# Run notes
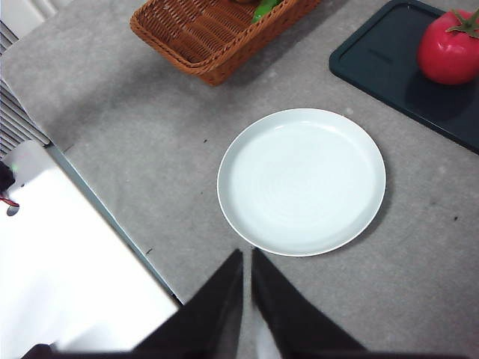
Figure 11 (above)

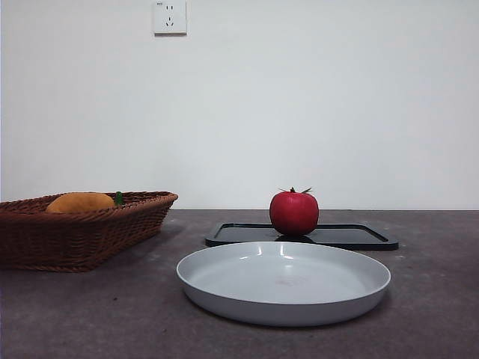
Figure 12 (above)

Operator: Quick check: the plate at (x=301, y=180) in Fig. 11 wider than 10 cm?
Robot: yes
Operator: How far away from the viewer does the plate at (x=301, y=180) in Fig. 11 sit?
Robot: 39.2 cm
